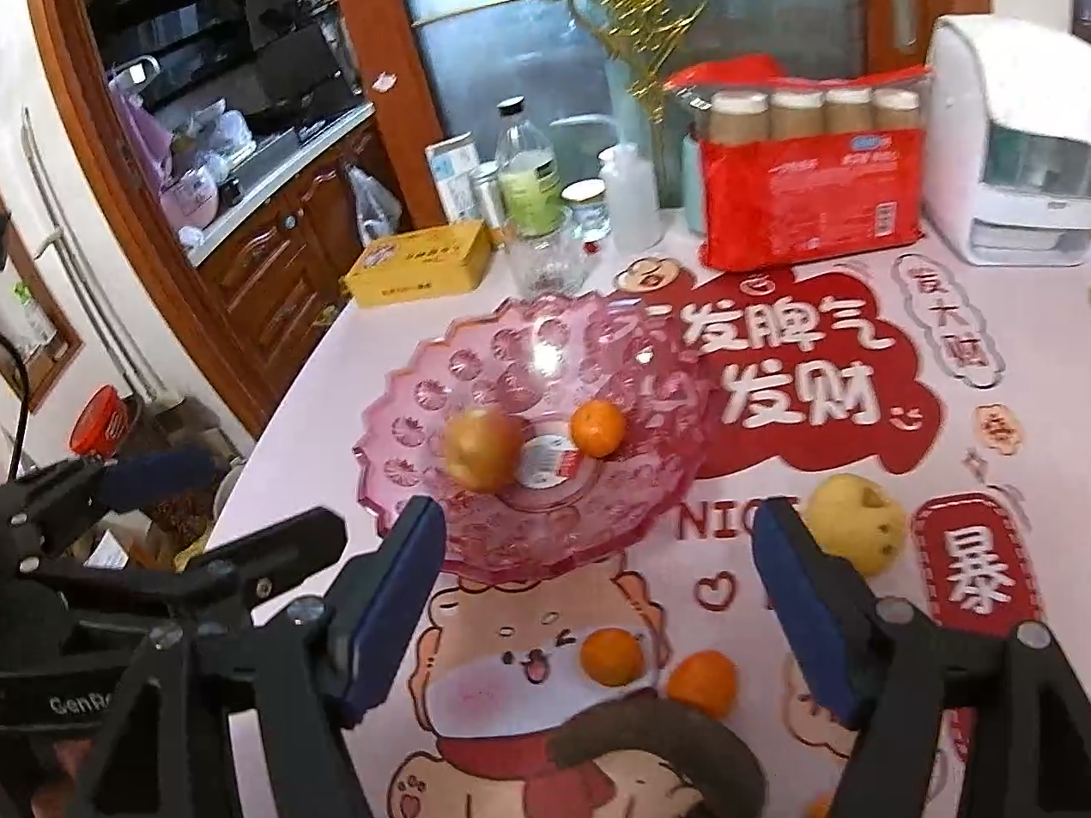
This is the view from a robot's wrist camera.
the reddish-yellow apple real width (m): 0.062
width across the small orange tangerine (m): 0.044
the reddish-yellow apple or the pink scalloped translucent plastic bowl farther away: pink scalloped translucent plastic bowl
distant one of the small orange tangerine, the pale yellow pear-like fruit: small orange tangerine
